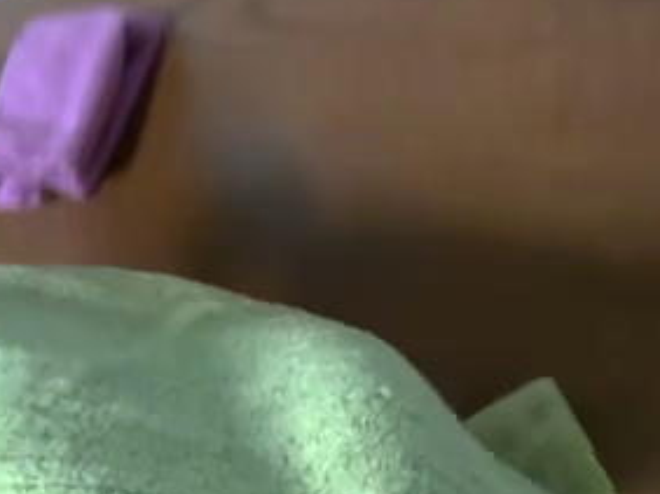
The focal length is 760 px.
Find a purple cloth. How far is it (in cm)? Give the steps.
Pixel: (83, 59)
Edges: (9, 209), (109, 8)
Apparent size = √((109 - 9)² + (209 - 8)²) = 225 px
Actual size ≈ 16.2 cm
Distance from the camera = focal length × actual size / apparent size = 760 × 16.2 / 225 = 54.7 cm
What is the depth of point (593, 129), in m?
0.346
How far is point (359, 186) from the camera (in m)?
0.412
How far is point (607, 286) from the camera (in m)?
0.321
